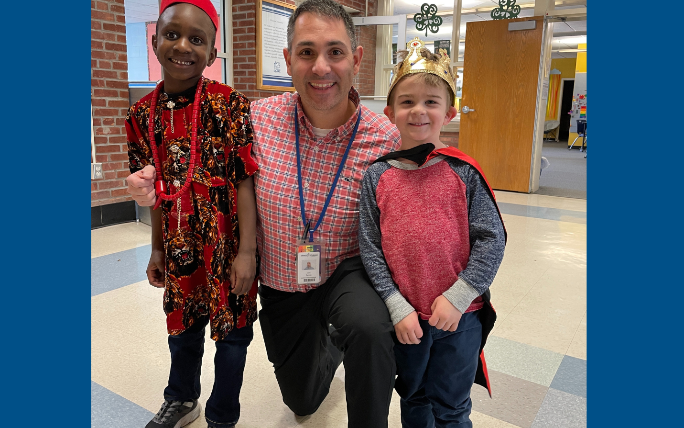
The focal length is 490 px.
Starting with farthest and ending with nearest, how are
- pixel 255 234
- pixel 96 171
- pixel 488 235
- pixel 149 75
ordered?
1. pixel 149 75
2. pixel 96 171
3. pixel 255 234
4. pixel 488 235

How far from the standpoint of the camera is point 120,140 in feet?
12.9

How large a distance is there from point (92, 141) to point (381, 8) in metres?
4.71

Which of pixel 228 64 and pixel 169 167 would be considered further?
pixel 228 64

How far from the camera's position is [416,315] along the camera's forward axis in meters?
1.17

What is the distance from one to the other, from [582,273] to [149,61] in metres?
4.46

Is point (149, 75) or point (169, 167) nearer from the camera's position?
point (169, 167)

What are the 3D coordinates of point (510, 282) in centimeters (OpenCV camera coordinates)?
(99, 40, 289)

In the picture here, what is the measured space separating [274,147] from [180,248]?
15.3 inches

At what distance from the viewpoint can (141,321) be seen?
229cm

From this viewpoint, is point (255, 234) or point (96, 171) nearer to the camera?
point (255, 234)

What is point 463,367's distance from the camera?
3.96 ft

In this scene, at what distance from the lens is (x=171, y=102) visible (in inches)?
52.5

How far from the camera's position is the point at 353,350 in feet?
3.81

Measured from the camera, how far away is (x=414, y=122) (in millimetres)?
1239

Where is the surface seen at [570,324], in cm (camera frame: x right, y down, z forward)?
(108, 52, 234)

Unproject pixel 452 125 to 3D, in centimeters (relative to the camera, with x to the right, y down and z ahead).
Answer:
(150, -120, 670)

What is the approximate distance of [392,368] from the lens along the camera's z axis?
118 cm

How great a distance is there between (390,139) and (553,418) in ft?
3.47

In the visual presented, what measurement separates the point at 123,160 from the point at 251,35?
2.02 m

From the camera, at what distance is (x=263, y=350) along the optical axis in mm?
2084

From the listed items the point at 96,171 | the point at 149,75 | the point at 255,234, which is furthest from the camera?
the point at 149,75

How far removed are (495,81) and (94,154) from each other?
440 centimetres
